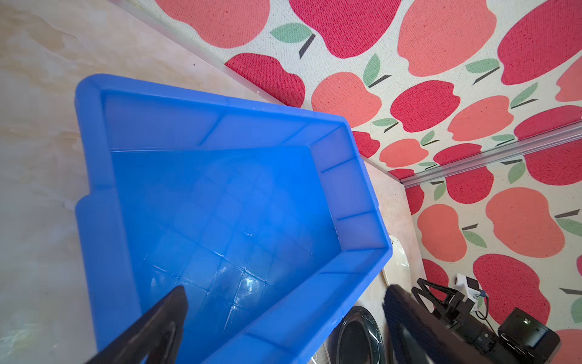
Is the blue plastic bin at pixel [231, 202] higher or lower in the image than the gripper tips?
higher

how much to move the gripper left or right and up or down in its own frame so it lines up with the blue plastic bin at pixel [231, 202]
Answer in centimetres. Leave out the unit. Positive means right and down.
[-7.1, 6.1]

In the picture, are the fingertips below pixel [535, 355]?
no

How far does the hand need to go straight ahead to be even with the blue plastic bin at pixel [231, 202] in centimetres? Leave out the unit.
16.9

